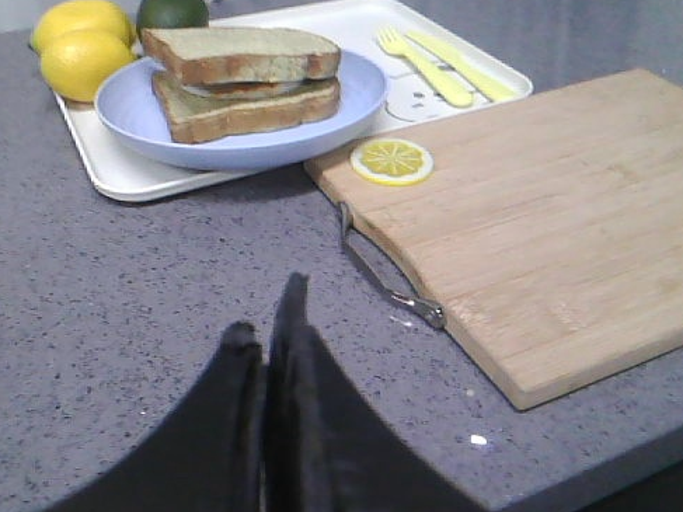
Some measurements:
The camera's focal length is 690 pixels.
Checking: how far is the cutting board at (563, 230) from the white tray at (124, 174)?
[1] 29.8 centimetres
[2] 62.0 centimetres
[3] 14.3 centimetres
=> [1]
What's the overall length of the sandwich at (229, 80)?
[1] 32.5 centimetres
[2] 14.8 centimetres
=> [2]
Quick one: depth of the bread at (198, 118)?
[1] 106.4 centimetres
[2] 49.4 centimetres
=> [2]
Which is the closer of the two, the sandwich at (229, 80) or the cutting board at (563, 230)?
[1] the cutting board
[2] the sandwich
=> [1]
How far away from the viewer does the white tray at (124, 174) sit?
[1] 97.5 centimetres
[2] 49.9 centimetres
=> [2]
